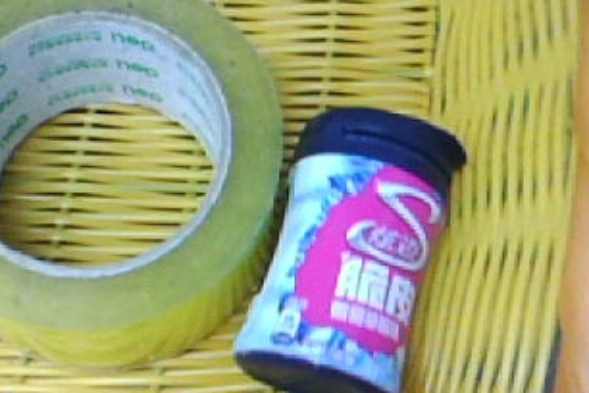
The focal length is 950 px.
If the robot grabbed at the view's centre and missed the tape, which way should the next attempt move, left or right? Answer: left
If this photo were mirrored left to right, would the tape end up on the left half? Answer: no
